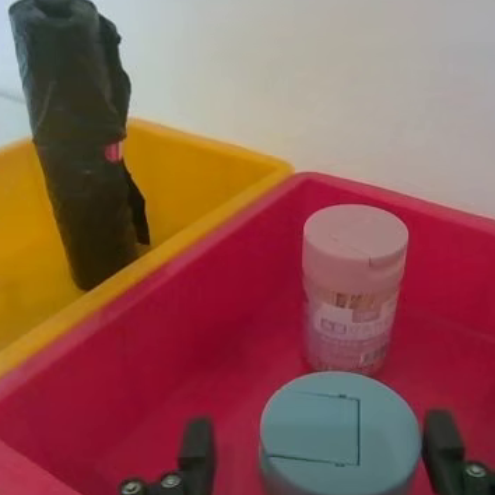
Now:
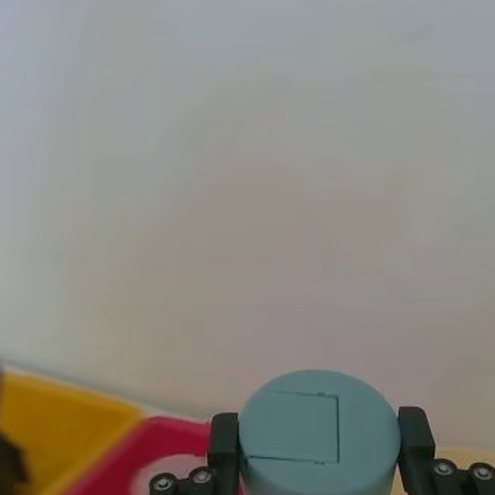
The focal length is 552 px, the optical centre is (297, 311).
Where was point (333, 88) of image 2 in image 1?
out of view
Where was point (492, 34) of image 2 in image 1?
out of view
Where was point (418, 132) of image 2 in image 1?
out of view
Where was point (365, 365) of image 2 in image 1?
out of view
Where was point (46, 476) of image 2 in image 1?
[163, 239]
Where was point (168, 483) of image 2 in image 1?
on the gripper
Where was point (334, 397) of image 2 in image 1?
moved
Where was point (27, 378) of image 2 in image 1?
[145, 121]
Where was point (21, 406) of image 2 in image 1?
[138, 154]
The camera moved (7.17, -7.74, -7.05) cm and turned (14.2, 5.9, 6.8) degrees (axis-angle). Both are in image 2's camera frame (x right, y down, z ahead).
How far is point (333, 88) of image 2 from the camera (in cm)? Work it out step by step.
In image 1: out of view, so can't triangulate
Depth ≈ 35.1 cm
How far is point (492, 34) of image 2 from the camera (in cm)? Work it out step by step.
In image 1: out of view, so can't triangulate
Depth ≈ 30.2 cm
